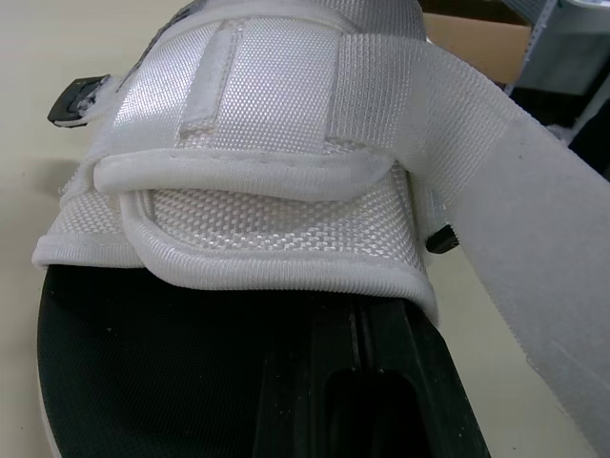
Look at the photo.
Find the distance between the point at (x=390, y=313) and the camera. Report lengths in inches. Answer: I'd say 2.5 inches.
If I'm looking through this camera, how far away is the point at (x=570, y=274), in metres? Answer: I'd estimate 0.066 metres.
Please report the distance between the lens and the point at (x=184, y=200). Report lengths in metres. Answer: I'd estimate 0.070 metres.
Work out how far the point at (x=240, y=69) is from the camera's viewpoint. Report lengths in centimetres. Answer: Roughly 7.5 centimetres from the viewpoint.
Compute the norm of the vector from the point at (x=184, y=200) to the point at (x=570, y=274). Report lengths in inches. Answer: Somewhere around 2.8 inches.
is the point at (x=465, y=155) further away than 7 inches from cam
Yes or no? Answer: no
